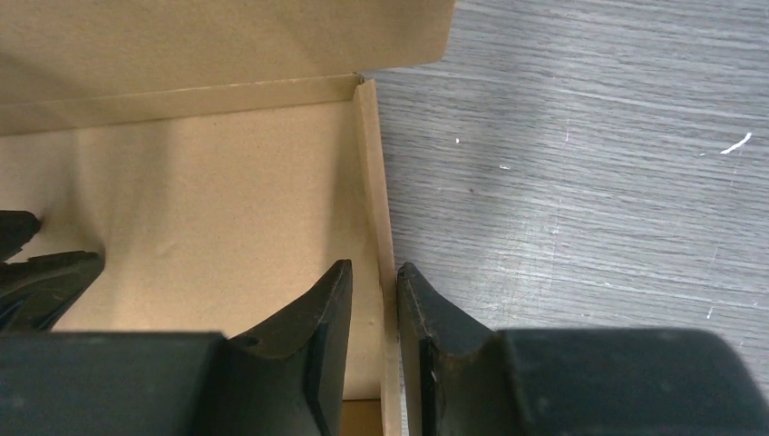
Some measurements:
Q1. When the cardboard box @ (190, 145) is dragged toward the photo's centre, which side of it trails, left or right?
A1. Left.

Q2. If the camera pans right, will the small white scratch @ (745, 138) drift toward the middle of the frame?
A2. Yes.

